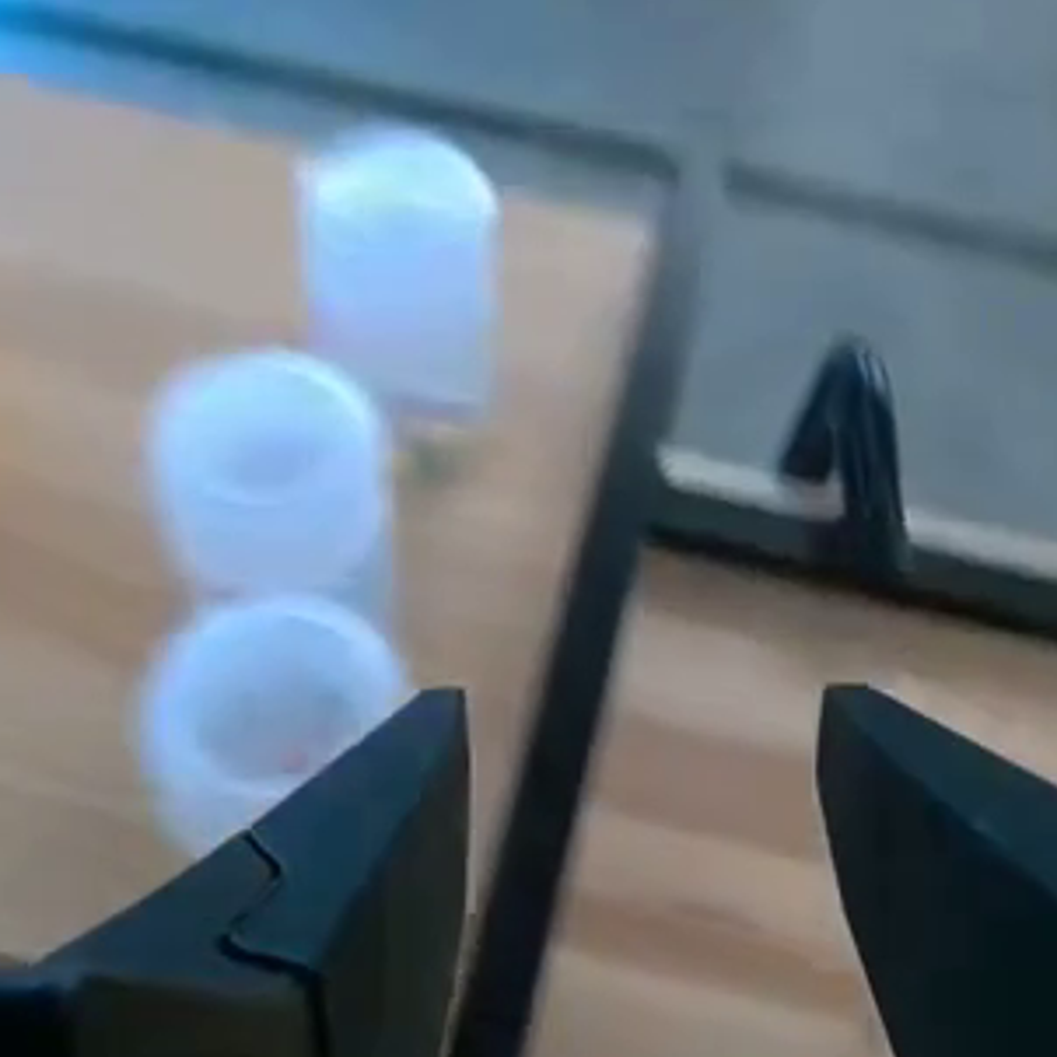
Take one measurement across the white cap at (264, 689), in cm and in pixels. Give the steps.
Actual size ≈ 3.2 cm
Edges: (148, 780), (356, 619)
Apparent size = sqrt((356 - 148)^2 + (780 - 619)^2) = 263 px
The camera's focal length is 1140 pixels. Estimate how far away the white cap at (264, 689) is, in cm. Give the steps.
Depth = focal length * actual size / apparent size = 1140 * 3.2 / 263 = 13.9 cm
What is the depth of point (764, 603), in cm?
40.6
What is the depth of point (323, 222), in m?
0.19
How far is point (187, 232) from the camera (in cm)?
26.5
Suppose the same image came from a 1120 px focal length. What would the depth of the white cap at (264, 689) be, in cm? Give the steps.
Depth = focal length * actual size / apparent size = 1120 * 3.2 / 263 = 13.6 cm
